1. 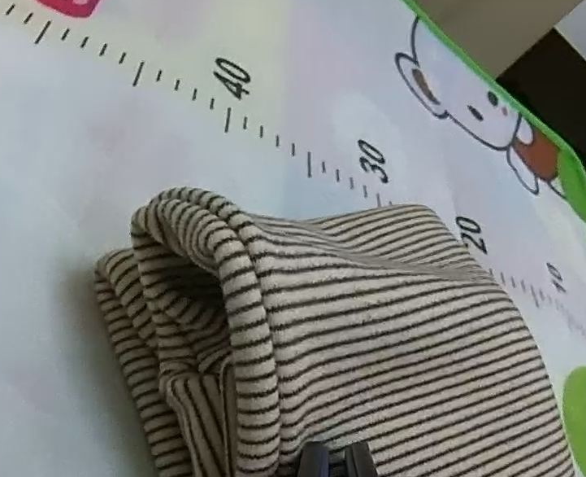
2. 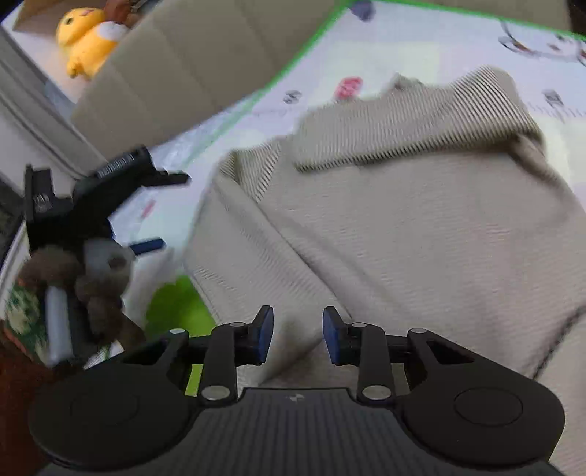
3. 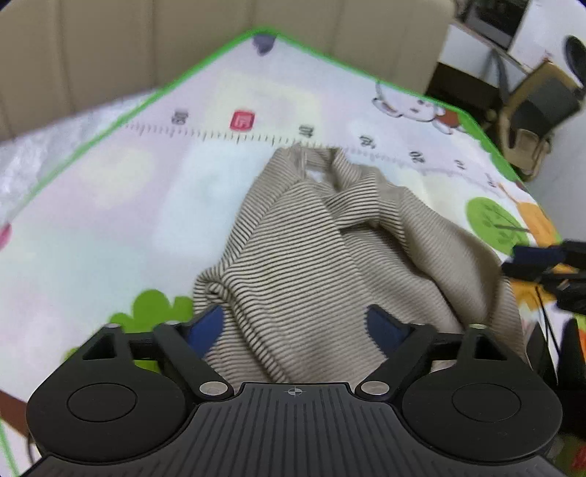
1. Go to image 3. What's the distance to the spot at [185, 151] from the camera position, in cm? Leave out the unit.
32.9
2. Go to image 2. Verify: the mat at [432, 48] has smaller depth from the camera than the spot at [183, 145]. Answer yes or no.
Yes
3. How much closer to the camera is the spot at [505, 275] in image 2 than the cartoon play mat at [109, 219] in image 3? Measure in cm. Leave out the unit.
12.3
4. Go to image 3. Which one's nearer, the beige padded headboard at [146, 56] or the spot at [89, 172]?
spot at [89, 172]
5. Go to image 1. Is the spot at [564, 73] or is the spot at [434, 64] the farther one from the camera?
spot at [564, 73]
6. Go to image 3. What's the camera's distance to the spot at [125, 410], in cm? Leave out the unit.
4.6
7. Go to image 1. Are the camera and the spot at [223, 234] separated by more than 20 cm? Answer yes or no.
No
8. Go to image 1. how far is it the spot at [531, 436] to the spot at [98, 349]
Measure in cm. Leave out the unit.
14.0
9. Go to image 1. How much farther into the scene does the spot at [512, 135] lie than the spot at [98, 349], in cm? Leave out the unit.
41.8
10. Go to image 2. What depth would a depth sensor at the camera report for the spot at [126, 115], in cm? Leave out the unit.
61.3
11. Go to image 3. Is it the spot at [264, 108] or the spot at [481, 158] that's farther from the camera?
spot at [481, 158]
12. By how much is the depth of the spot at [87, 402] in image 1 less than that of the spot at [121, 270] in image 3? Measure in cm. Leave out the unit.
5.9
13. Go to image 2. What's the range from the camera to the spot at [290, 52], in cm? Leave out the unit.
45.2
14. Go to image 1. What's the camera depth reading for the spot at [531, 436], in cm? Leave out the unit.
17.5
